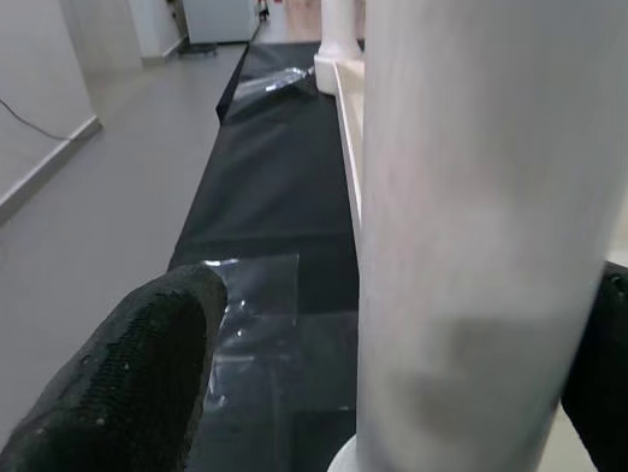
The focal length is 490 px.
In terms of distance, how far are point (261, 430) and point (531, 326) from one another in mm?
142

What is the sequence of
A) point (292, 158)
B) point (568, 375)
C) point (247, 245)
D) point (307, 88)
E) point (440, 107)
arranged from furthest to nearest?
point (307, 88) > point (292, 158) > point (247, 245) > point (568, 375) > point (440, 107)

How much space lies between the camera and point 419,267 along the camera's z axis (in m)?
0.068

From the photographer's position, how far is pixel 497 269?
6.3cm

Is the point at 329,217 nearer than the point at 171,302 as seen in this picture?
No

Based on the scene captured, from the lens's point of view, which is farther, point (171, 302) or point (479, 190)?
point (171, 302)

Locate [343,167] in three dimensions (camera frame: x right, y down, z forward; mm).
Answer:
(24, -53, 384)

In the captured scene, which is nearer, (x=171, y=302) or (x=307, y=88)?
(x=171, y=302)

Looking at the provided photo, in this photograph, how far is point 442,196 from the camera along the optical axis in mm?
61

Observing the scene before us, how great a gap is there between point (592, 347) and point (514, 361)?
0.015 meters

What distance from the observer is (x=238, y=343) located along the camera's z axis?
0.225 metres

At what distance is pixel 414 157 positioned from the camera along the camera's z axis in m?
0.062

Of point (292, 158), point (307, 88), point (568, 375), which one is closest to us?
point (568, 375)

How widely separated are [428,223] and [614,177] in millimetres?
24

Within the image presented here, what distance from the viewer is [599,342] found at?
2.79 inches

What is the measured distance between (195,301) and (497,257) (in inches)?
2.03

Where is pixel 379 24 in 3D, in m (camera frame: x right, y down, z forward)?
(0.008, -0.026, 0.060)

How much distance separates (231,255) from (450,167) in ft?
0.779

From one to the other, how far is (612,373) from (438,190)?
0.038 m

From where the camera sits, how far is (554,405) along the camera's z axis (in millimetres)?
78

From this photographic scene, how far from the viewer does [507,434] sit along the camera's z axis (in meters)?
0.075

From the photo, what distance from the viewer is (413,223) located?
6.6cm

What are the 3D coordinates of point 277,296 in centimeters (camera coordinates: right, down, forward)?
(-1.8, 3.0, 25.0)
